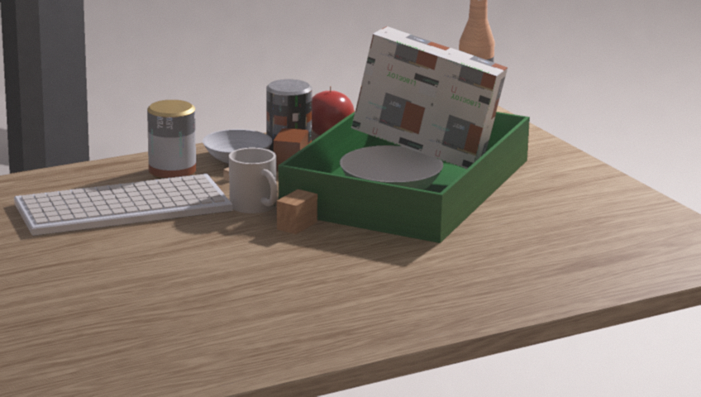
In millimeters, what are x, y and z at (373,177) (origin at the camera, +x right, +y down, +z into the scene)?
(35, -33, 2846)

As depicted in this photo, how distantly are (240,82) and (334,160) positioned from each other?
9.439 ft

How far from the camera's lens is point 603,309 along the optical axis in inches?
95.95

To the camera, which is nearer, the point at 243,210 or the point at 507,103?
the point at 243,210

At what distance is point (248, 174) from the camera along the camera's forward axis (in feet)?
8.87

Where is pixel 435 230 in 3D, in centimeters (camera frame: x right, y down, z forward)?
(12.2, 4.6, 263.0)

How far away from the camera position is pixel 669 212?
2.76 metres

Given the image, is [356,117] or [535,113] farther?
[535,113]

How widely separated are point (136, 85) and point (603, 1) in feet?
6.28

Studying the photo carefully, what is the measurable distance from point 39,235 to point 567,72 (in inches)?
136.67

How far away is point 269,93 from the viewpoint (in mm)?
2927

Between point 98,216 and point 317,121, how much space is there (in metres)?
0.48

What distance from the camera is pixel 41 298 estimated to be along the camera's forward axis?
243.4 cm

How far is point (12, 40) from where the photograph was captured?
431.2 cm

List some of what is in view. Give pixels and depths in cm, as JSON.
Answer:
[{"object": "can", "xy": [171, 139], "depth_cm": 281.7}, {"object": "bowl", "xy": [392, 166], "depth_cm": 286.3}]

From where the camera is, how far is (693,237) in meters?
2.67

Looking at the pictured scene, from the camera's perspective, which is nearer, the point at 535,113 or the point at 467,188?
the point at 467,188

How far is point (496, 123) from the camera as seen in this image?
9.683 ft
